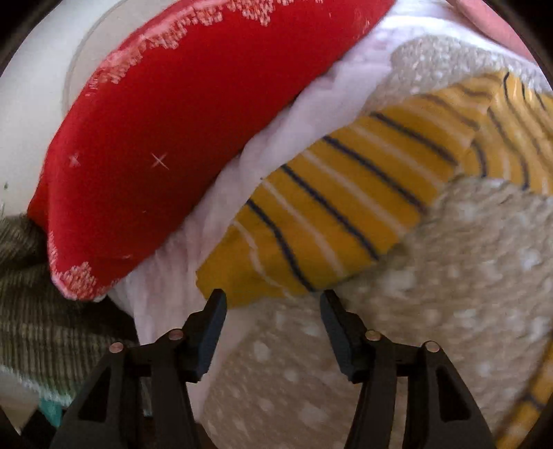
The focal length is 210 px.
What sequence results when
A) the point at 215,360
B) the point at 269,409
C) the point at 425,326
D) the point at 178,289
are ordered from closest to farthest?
the point at 425,326, the point at 269,409, the point at 215,360, the point at 178,289

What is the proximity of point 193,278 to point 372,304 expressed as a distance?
0.522 feet

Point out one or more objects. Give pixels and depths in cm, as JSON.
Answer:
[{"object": "red pillow", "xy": [166, 145], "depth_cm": 16.4}, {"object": "striped sleeve", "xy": [321, 221], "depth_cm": 11.8}]

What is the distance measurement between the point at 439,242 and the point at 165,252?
270 mm

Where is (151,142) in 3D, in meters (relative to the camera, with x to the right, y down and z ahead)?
(-0.109, -0.087, 0.153)

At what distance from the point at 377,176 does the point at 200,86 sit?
6.45 inches

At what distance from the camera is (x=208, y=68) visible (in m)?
0.137

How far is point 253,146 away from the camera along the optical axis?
8.35 inches

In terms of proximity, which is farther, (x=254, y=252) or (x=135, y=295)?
(x=135, y=295)

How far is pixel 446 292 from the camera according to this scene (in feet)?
0.269

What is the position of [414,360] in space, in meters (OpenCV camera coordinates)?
(0.053, 0.045, 0.057)

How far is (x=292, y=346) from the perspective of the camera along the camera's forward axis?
11.7 centimetres

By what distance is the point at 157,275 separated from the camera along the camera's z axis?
23.1cm

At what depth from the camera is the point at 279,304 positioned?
134mm

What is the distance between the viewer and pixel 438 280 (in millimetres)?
87

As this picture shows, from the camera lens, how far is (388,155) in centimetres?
11.2

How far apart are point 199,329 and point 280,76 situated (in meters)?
0.233

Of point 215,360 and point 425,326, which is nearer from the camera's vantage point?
point 425,326
